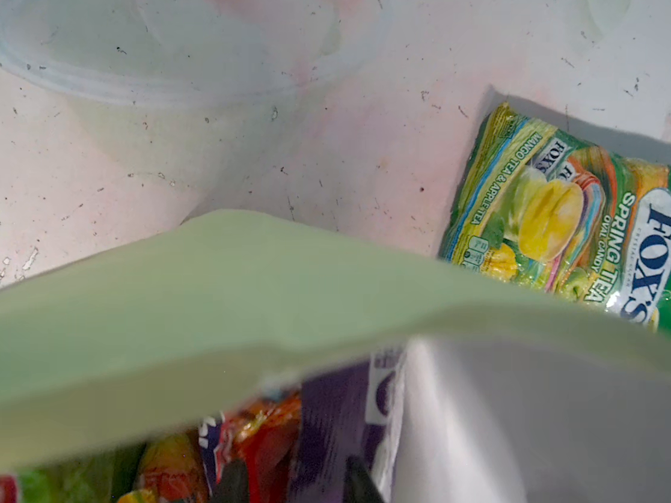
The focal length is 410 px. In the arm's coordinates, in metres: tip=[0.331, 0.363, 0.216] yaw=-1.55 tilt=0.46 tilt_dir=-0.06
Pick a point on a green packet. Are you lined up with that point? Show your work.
Green packet: pixel (578, 222)
Spot straight below the gripper: (276, 316)
Gap right in the picture: about 0.197 m
Gap up in the picture: about 0.064 m
Picture right, in the arm's axes = (cos(yaw), sin(yaw)) = (cos(-1.55), sin(-1.55)) = (0.021, -1.000)
Picture up, in the arm's axes = (-sin(yaw), cos(yaw)) = (1.000, 0.021)
Move = gap right * picture right + gap up * picture up = 0.197 * (0.021, -1.000) + 0.064 * (1.000, 0.021) = (0.068, -0.196) m
New position = tip + move = (0.331, 0.363) + (0.068, -0.196) = (0.399, 0.167) m
Length of the move = sqrt(0.068^2 + (-0.196)^2) = 0.207 m
Lined up (within 0.02 m)? 0.207 >= 0.02, so no
